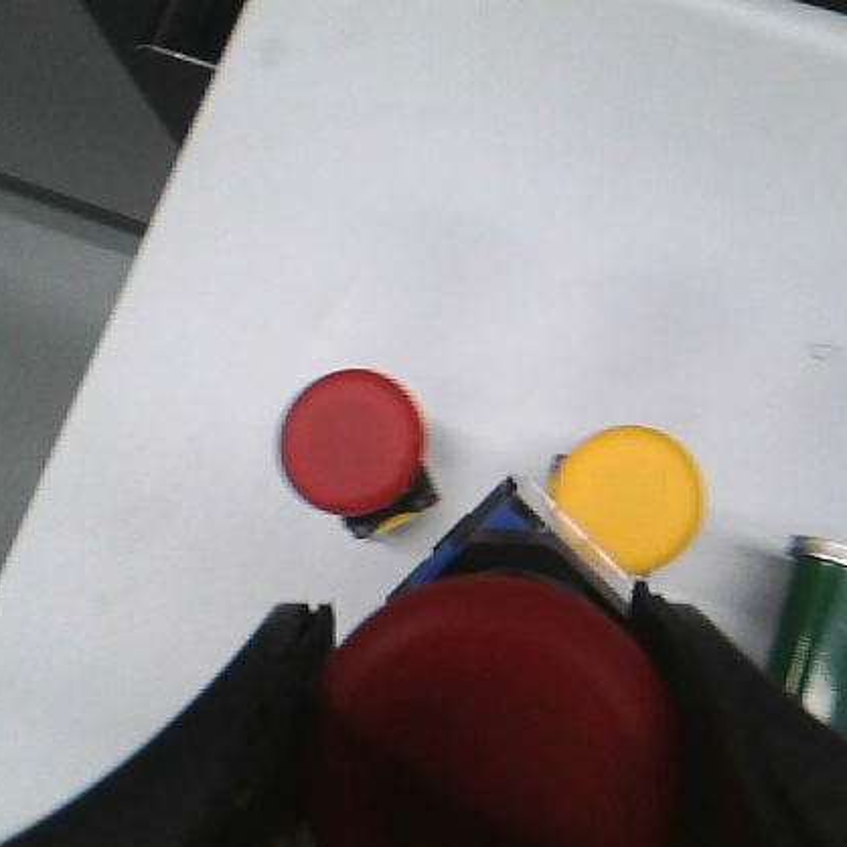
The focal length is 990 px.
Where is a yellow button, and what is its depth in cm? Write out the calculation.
Position in the image: (629, 485)
Edges: (586, 442), (688, 544)
Size in pixels = sqrt((688 - 586)**2 + (544 - 442)**2) = 144 px
True size ~ 3.6 cm
Distance from the camera = focal length * true size / size in pixels = 990 * 3.6 / 144 = 24.8 cm
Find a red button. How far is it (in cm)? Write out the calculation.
Position in the image: (355, 426)
Edges: (353, 369), (353, 515)
Size in pixels = 515 - 369 = 146 px
True size ~ 3.8 cm
Distance from the camera = focal length * true size / size in pixels = 990 * 3.8 / 146 = 25.8 cm
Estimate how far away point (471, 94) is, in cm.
35.3
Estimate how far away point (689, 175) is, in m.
0.345
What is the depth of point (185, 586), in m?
0.327
